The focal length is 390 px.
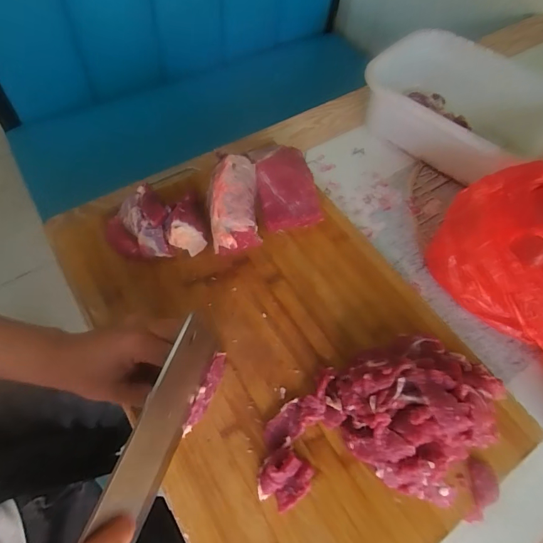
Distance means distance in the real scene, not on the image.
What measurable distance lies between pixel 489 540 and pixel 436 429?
5.34 inches

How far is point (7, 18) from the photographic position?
115.1cm

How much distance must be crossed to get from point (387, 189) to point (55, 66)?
4.401 ft

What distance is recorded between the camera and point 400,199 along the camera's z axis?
618 mm

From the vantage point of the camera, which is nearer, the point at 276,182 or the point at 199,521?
the point at 199,521

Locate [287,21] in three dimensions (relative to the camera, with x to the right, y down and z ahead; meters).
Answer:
(0.055, -0.872, 1.295)

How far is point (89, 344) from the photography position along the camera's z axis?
1.160ft

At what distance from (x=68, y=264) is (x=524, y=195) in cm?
56.5

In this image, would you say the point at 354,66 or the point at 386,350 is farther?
the point at 354,66

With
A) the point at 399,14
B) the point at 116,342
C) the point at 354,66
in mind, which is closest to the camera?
the point at 116,342

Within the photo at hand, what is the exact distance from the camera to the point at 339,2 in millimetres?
1255

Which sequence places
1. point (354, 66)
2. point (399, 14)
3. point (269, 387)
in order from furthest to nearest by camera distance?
1. point (354, 66)
2. point (399, 14)
3. point (269, 387)

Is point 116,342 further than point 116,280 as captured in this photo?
No

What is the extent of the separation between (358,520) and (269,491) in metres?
0.083

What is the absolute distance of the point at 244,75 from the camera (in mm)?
1457

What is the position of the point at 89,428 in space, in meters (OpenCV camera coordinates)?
(-0.231, 0.198, 0.500)

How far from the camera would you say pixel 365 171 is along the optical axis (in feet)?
2.086

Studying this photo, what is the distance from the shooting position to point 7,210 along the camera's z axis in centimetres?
188.4

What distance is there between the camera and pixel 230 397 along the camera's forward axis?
0.407 meters

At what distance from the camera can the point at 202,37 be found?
1350 millimetres

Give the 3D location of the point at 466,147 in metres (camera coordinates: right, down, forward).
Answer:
(0.300, -0.192, 0.602)

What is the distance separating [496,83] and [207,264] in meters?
0.702

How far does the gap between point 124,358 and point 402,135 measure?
53.4 centimetres
